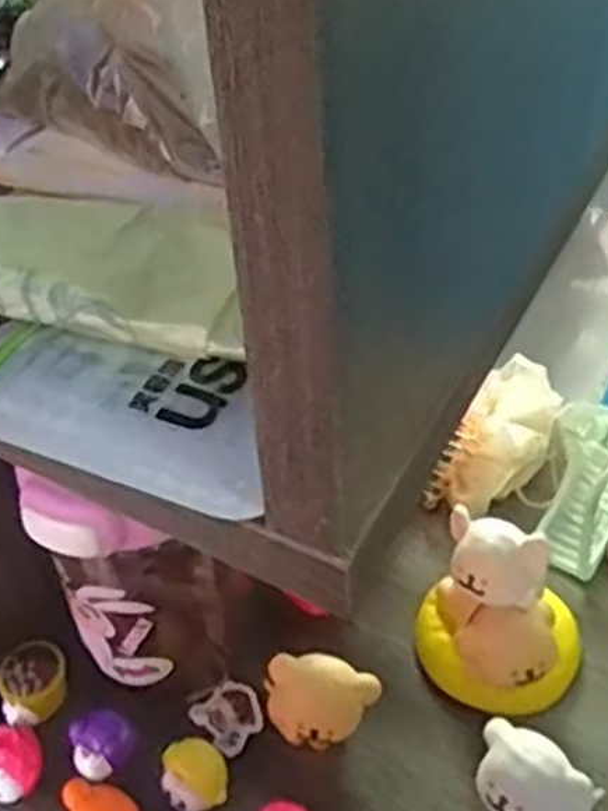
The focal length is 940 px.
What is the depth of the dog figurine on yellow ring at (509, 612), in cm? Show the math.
Edges: (498, 518), (498, 717)
Physical size: about 9.2 cm
Size in the image = 717 - 518 = 199 px
Distance = focal length * physical size / size in the image = 940 * 9.2 / 199 = 43.5 cm
